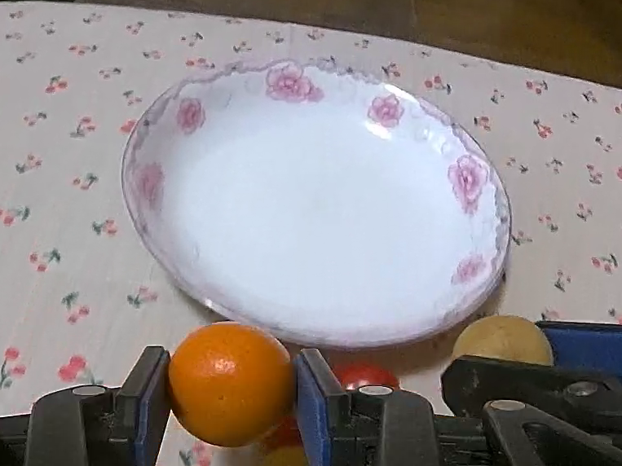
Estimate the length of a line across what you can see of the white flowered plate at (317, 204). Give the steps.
Real size ≈ 17.9 cm
Edges: (132, 133), (500, 274)
Apparent size = √((500 − 132)² + (274 − 133)²) = 394 px
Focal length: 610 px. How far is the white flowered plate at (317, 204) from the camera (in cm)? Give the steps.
Distance from the camera = focal length × real size / apparent size = 610 × 17.9 / 394 = 27.7 cm
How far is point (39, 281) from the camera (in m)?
0.260
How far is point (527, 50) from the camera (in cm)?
97.9
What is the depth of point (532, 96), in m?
0.394
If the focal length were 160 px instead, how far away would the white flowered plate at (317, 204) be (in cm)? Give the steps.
Distance from the camera = focal length × real size / apparent size = 160 × 17.9 / 394 = 7.3 cm
